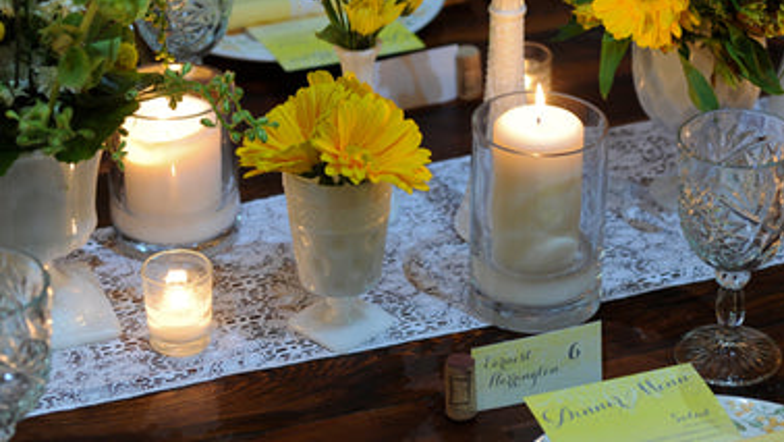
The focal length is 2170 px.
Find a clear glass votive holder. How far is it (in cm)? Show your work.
Location: (538, 210)
Endpoints: (534, 330), (540, 94)
Span in pixels = √((540 - 534)² + (330 - 94)²) = 236 px
True span ≈ 16.5 cm
Depth = focal length × true span / span in pixels = 2170 × 16.5 / 236 = 151.7 cm
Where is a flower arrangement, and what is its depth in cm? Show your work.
Location: (341, 137)
Endpoints: (247, 140), (428, 152)
Span in pixels = √((428 - 247)² + (152 - 140)²) = 181 px
True span ≈ 12.2 cm
Depth = focal length × true span / span in pixels = 2170 × 12.2 / 181 = 146.3 cm
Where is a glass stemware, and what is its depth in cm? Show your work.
Location: (735, 229)
Endpoints: (729, 384), (741, 111)
Span in pixels = √((741 - 729)² + (384 - 111)²) = 273 px
True span ≈ 18.5 cm
Depth = focal length × true span / span in pixels = 2170 × 18.5 / 273 = 147.1 cm
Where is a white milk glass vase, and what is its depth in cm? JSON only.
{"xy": [500, 54], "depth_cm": 162.0}
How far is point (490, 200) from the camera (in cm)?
151.1
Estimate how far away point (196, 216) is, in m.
1.584
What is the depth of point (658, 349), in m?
1.516
